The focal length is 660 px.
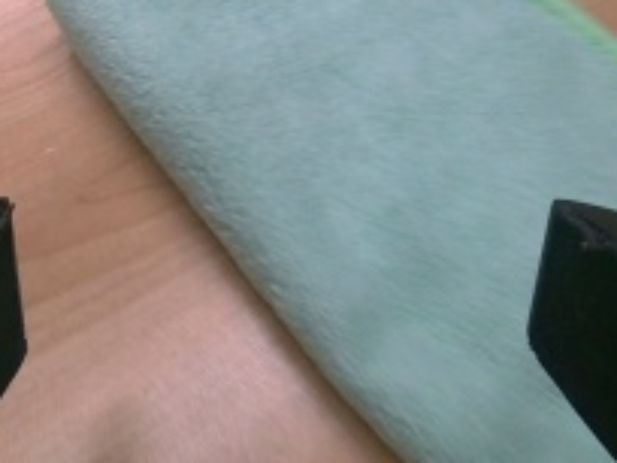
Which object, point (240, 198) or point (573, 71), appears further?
point (573, 71)

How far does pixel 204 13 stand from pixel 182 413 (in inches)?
4.18

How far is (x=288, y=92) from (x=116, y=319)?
7.2cm

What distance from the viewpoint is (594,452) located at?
13.4cm

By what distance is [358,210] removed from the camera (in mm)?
159

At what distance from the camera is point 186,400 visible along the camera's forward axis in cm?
13.6

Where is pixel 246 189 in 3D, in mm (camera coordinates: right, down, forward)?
(-15, -10, 155)

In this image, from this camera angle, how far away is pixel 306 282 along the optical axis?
0.484 ft

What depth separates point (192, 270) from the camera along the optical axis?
15.2 centimetres

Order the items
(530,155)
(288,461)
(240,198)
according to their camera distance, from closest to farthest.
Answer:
(288,461) → (240,198) → (530,155)

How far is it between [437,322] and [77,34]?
119mm

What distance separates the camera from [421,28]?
190 mm

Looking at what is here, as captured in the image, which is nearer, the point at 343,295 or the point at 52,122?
the point at 343,295

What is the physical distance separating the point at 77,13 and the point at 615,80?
150mm

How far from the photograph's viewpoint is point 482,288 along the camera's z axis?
15.5 cm

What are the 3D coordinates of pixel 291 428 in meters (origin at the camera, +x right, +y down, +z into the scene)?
(-0.004, 0.041, 0.136)

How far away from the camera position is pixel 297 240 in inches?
5.98

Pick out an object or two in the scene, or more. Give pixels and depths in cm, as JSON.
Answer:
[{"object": "cloth", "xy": [440, 167], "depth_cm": 16.8}]
